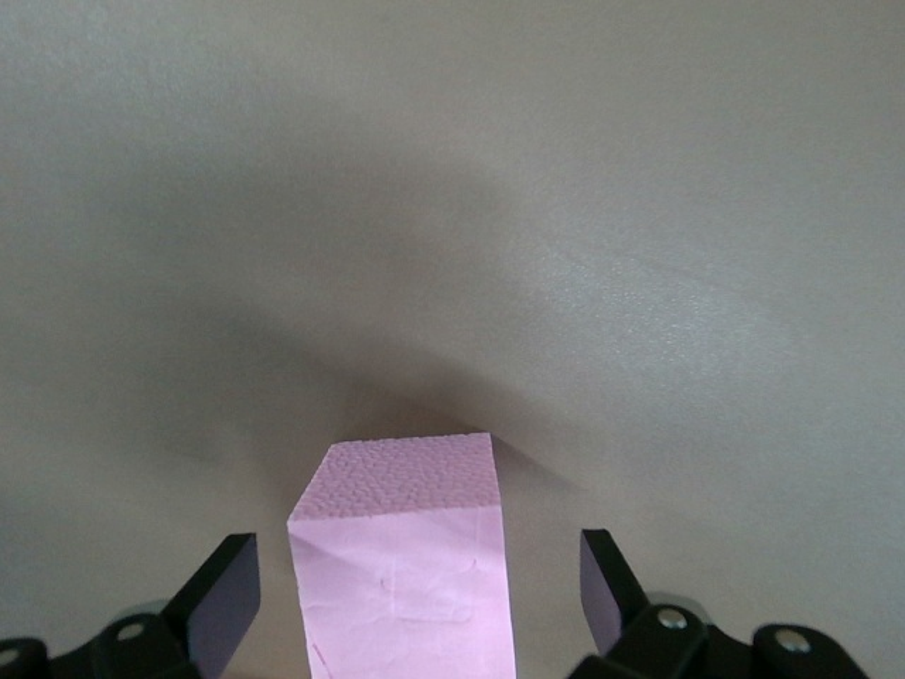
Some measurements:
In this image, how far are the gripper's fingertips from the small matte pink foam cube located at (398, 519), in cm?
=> 1.7
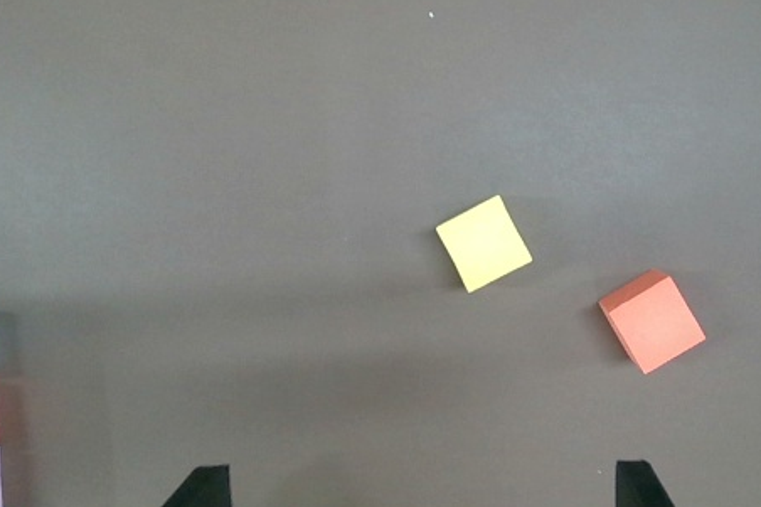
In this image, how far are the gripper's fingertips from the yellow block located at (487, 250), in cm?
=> 38.3
